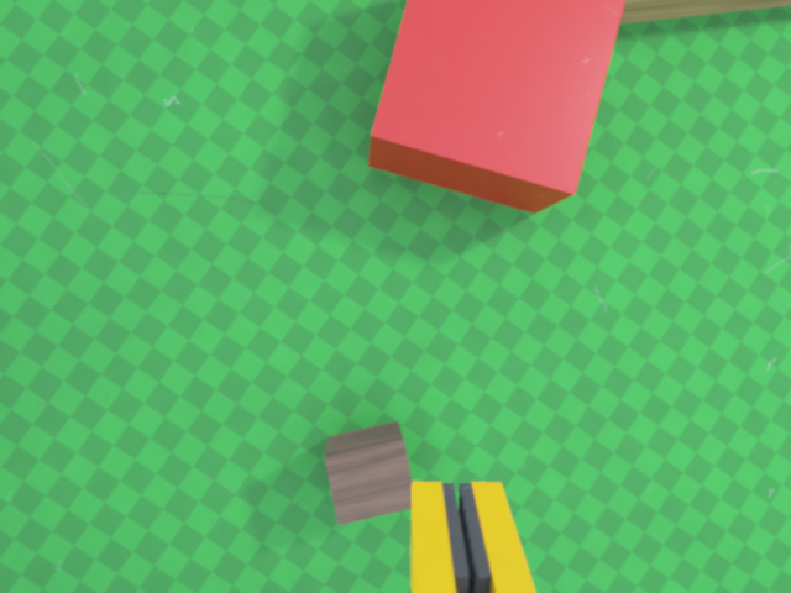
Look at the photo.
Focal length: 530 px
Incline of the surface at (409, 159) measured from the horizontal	90 degrees
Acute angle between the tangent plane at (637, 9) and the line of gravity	0 degrees
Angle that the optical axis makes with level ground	86 degrees
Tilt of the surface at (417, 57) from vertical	90 degrees
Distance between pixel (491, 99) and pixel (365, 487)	144 mm
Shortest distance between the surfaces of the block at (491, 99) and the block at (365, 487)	99 mm
